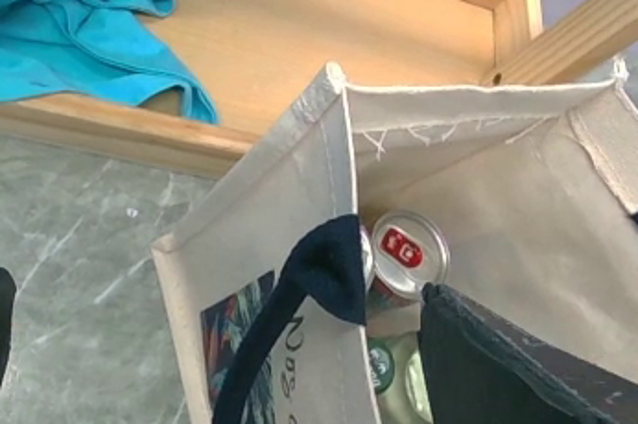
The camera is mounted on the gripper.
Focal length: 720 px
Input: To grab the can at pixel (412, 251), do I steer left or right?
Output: For the can at pixel (412, 251), it's right.
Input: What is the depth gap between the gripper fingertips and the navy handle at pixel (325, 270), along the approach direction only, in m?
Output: 0.059 m ahead.
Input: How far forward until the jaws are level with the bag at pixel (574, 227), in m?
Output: About 0.133 m along the axis.
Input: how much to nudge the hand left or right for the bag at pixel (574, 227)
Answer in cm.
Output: For the bag at pixel (574, 227): 16.3 cm right.
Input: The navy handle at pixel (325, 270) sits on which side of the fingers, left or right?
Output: For the navy handle at pixel (325, 270), it's right.
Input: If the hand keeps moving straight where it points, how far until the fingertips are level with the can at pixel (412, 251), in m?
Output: Approximately 0.157 m.
